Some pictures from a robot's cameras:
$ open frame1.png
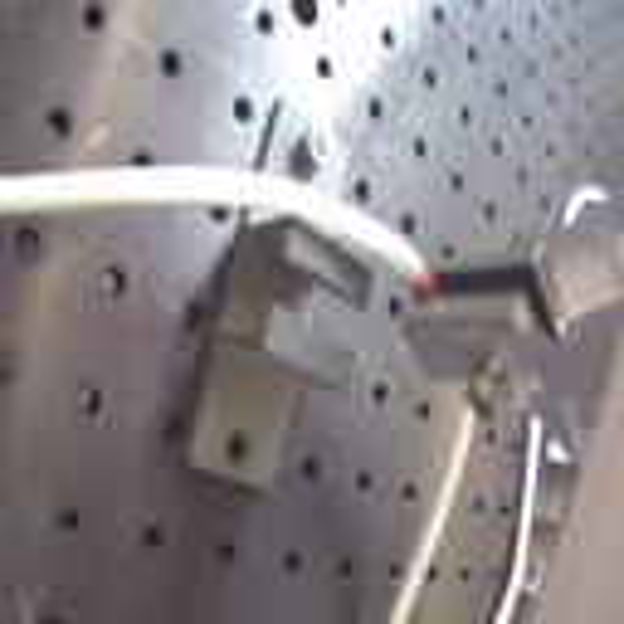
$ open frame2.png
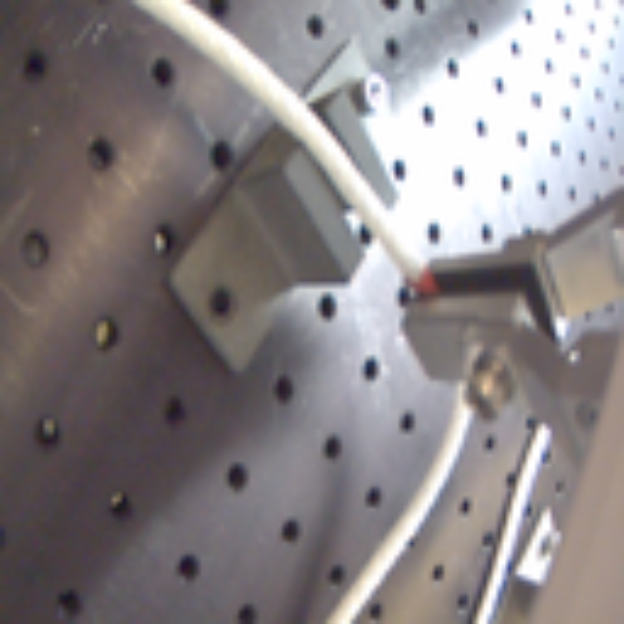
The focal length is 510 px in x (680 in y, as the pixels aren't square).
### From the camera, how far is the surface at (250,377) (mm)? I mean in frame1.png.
150

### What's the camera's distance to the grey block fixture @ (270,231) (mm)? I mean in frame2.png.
143

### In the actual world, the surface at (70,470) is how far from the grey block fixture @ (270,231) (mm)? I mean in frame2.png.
73

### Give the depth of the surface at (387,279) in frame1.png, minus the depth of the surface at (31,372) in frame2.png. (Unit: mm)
74

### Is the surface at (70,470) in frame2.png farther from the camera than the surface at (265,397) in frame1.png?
Nope

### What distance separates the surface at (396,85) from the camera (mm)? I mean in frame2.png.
180

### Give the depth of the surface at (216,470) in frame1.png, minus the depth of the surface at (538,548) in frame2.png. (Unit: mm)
-101

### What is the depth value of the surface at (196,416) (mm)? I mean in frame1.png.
140

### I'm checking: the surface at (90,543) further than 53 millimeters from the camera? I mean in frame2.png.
Yep

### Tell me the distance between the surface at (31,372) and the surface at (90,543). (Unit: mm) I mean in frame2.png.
37

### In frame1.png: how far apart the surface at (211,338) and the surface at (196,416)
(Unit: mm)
17

